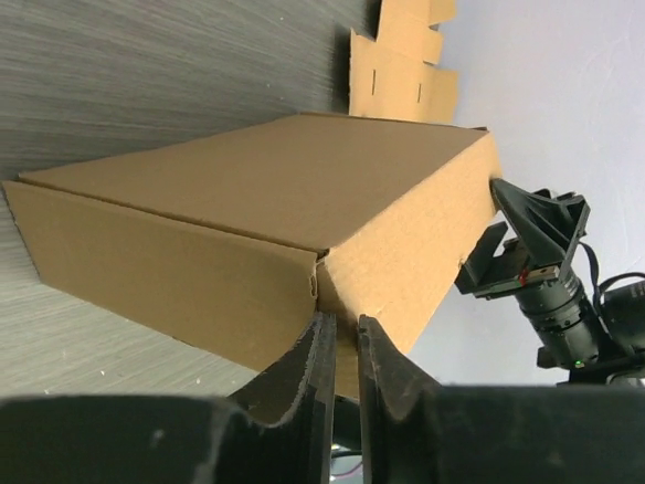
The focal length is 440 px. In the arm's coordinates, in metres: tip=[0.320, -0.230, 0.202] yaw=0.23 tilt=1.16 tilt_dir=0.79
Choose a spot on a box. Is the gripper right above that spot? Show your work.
Box: pixel (214, 240)
Spot straight below the gripper: (75, 254)
Gap right in the image ≈ -0.013 m, ignoring height (the point only appears right of the landing spot because of the viewpoint)
Gap up in the image ≈ 0.027 m
Image right, in the arm's axes = (cos(yaw), sin(yaw)) = (cos(0.23), sin(0.23)) = (0.974, 0.228)
Image up, in the arm's axes = (-sin(yaw), cos(yaw)) = (-0.228, 0.974)
Move = gap right * image right + gap up * image up = -0.013 * (0.974, 0.228) + 0.027 * (-0.228, 0.974) = (-0.019, 0.023) m
Goal = tip + move = (0.320, -0.230) + (-0.019, 0.023) = (0.301, -0.207) m
Distance to move = sqrt((-0.019)^2 + 0.023^2) = 0.030 m
Lined up (within 0.02 m)? 0.030 >= 0.02, so no
